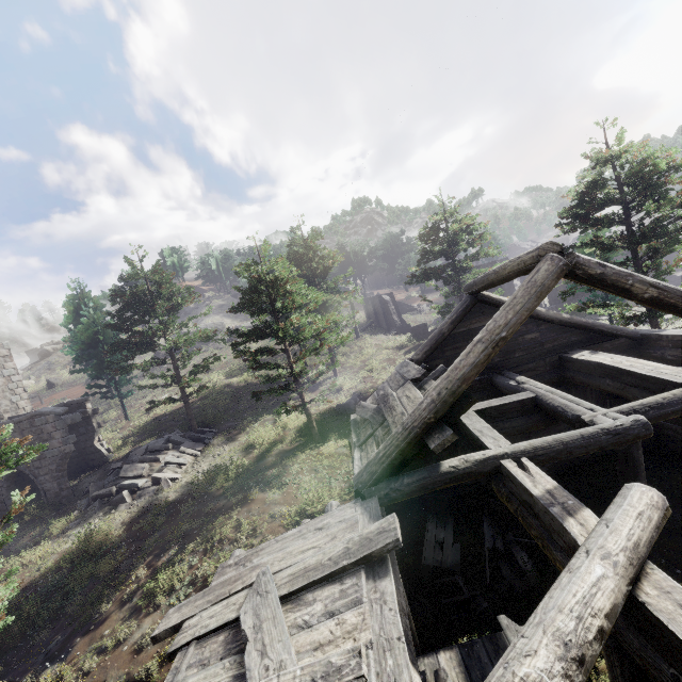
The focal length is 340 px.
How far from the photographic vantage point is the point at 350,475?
13.5 m

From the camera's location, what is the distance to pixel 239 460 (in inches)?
629

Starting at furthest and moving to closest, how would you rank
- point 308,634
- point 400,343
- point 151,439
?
1. point 400,343
2. point 151,439
3. point 308,634

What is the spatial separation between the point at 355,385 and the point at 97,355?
1886cm

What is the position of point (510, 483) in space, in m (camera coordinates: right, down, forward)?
(2.64, 2.21, 5.29)

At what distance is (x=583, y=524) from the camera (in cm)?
391

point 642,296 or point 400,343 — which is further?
point 400,343

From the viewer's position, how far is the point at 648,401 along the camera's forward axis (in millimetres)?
6121

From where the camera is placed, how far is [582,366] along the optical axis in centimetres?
920

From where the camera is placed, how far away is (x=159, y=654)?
334 inches

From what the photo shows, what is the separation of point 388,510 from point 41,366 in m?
84.8

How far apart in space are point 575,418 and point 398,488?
3.70 meters

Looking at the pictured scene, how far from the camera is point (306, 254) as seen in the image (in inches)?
961

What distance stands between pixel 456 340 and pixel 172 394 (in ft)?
93.8

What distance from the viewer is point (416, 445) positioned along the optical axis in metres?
5.87

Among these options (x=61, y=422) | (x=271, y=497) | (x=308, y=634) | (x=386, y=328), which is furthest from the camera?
(x=386, y=328)

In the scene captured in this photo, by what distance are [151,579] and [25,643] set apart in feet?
13.5

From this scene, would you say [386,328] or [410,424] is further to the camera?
[386,328]

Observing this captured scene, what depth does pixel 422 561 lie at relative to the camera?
8648 mm

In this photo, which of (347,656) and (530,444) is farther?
(530,444)

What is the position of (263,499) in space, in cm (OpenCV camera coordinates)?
(-294, 601, 1296)

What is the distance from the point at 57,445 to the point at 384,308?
32.7 m

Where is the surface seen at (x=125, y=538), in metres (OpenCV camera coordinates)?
(-8.35, 7.65, 13.20)
